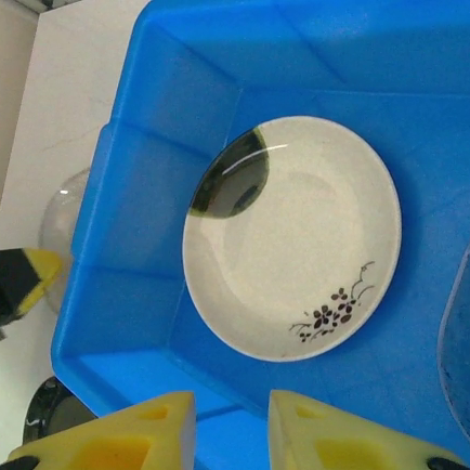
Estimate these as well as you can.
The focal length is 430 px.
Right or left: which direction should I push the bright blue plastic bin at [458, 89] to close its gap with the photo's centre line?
Left
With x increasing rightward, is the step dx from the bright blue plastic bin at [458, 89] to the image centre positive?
No
